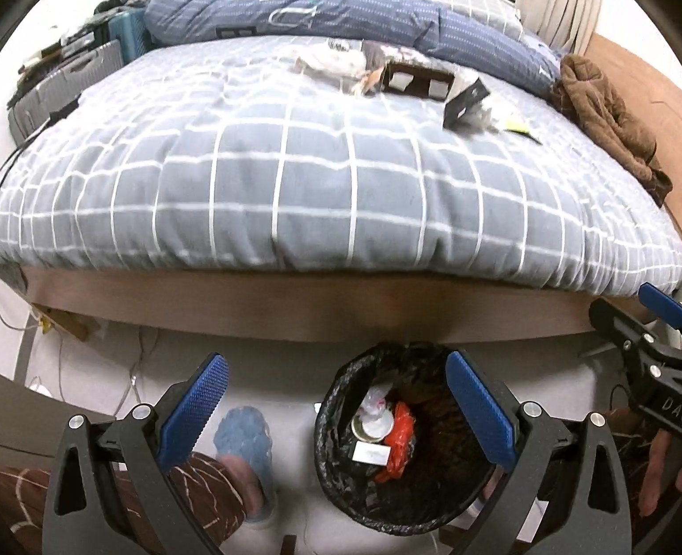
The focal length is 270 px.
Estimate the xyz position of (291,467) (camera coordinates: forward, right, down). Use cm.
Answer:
(46.4, -10.1, 39.9)

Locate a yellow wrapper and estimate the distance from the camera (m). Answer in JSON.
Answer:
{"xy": [520, 127], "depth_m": 0.262}

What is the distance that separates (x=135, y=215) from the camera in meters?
0.158

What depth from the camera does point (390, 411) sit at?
51.7 centimetres

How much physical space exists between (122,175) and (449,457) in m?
0.588

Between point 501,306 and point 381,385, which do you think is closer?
point 501,306

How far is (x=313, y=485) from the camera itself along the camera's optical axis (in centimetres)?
44.6

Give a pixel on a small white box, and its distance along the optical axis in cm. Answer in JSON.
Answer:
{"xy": [373, 455], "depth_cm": 44.5}

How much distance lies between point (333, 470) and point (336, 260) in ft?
0.996

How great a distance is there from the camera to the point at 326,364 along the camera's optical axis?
597 millimetres

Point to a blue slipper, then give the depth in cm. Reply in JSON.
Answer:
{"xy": [245, 438], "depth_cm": 44.2}

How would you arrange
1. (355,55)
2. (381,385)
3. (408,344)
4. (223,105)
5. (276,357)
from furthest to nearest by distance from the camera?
(276,357) > (381,385) > (408,344) > (355,55) > (223,105)

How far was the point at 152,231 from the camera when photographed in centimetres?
16.2

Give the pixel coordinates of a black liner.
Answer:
(339,473)

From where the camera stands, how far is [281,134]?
17.0 centimetres

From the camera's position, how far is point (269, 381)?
22.11 inches

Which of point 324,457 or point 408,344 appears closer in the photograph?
point 324,457

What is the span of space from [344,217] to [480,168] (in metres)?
0.118

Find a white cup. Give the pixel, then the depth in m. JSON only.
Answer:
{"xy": [373, 426], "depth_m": 0.474}

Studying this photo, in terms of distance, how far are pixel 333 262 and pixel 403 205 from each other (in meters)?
0.060

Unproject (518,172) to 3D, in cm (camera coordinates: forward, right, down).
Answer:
(18.6, 15.4, -9.1)

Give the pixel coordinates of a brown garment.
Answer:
(603, 115)

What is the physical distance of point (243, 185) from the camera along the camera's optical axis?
16.2cm
